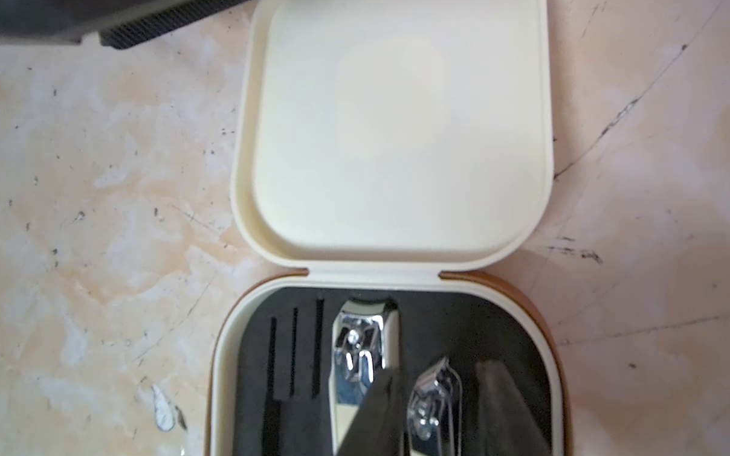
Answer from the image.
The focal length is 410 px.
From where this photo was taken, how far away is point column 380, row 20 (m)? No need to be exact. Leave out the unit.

0.14

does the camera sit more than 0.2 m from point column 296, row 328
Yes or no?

no

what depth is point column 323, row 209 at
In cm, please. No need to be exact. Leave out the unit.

15

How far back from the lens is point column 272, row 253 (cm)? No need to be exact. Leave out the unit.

15

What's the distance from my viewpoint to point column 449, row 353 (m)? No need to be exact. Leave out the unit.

0.12

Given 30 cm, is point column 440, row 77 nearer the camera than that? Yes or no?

yes

